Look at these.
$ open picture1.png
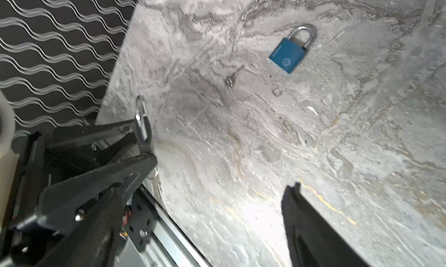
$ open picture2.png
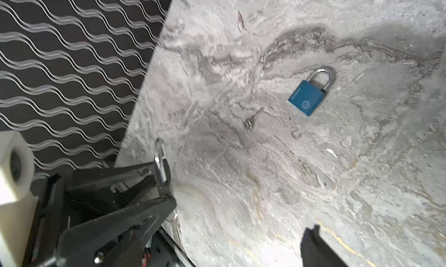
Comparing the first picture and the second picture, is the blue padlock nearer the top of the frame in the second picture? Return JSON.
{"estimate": "no"}
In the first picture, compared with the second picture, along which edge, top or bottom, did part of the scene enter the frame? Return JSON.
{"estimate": "bottom"}
